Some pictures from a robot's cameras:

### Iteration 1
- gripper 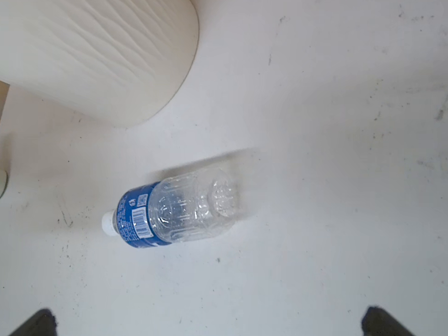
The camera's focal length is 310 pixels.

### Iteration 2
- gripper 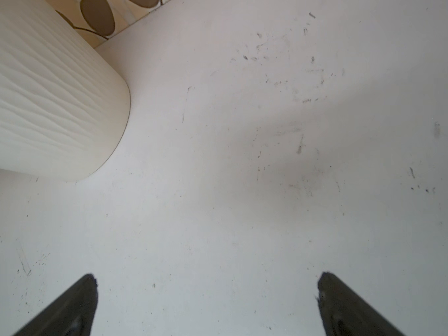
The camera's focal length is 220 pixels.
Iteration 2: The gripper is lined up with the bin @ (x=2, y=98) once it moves 21.9 cm left and 3.5 cm up.
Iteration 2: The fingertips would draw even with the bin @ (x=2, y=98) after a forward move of 18.3 cm.
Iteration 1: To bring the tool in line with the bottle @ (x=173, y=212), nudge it left.
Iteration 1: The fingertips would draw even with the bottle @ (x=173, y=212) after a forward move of 18.5 cm.
